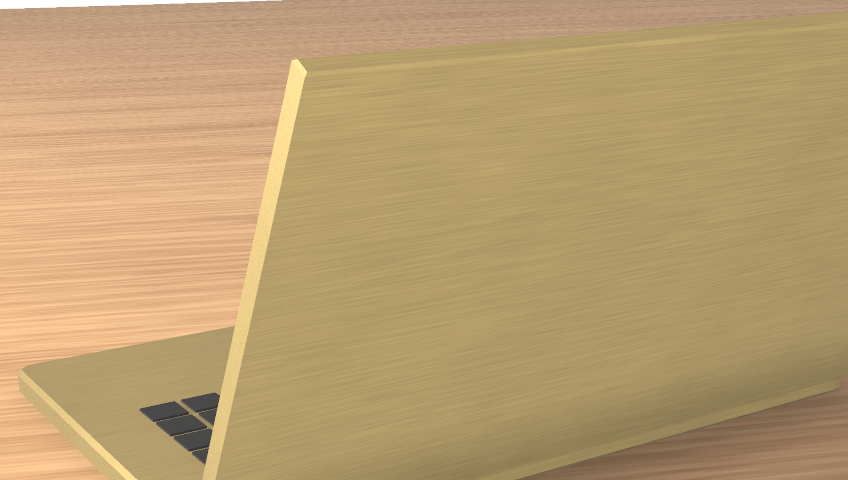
**what depth is the laptop at x=508, y=264 at
Report lengths in m.**
0.454

**For pixel x=683, y=14 and pixel x=38, y=245, which is farther from the camera?**
pixel x=683, y=14

**So how far away from us is pixel x=402, y=12 in this picture (m)?**
2.600

**distance camera pixel x=68, y=254
Report lengths in m.**
0.905

